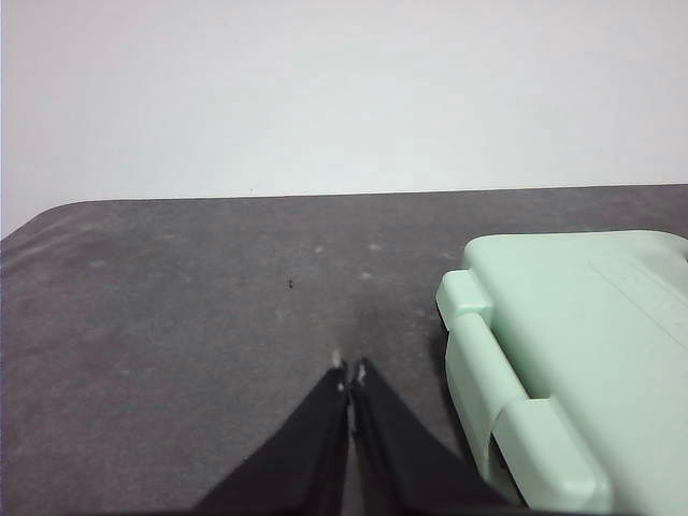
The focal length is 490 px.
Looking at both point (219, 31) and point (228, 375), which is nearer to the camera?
point (228, 375)

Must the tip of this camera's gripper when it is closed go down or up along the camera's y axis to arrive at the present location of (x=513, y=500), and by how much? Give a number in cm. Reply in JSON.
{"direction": "down", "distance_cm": 7.2}

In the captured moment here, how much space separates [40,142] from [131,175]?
0.122 meters

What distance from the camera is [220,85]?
65.6 cm

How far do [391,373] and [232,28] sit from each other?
500 millimetres

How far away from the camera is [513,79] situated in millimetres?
684

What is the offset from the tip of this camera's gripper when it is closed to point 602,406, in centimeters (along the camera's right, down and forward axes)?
(10.1, 3.1, 7.6)

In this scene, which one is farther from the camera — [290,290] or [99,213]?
[99,213]

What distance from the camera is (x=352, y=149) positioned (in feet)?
2.330

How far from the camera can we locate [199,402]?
12.99 inches

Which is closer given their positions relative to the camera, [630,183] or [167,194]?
[167,194]

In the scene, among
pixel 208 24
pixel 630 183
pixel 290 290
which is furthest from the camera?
pixel 630 183

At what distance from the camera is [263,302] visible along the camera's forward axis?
447 mm

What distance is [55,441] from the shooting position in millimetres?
300

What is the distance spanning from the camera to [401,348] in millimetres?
383

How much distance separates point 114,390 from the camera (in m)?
0.342

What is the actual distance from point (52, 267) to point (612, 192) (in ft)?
2.425

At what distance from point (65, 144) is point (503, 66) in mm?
611

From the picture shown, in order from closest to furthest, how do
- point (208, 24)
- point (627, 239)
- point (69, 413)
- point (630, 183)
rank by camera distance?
1. point (69, 413)
2. point (627, 239)
3. point (208, 24)
4. point (630, 183)

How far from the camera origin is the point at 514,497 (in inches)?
8.15

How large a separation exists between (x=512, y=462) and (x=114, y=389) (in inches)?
10.62

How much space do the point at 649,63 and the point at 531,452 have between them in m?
0.700

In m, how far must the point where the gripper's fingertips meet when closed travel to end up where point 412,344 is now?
0.273

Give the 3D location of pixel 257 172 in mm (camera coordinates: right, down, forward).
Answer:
(-138, -126, 713)

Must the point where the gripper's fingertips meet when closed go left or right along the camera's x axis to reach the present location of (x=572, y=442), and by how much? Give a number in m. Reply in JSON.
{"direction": "right", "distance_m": 0.085}

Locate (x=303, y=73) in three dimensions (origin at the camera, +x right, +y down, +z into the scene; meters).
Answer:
(-0.065, -0.249, 0.659)

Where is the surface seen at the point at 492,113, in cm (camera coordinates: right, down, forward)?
(20.2, -20.9, 70.4)
